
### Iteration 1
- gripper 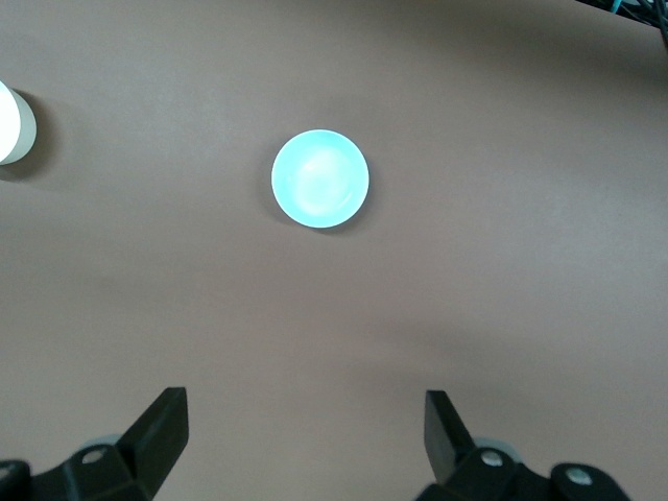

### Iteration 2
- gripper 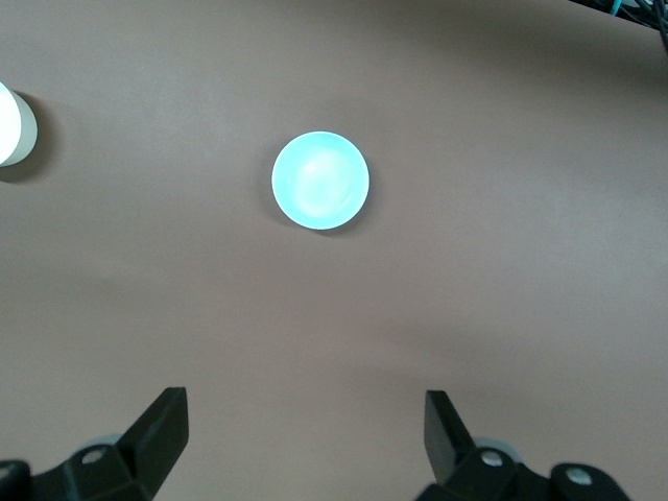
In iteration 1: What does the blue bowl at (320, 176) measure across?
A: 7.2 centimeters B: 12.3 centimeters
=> B: 12.3 centimeters
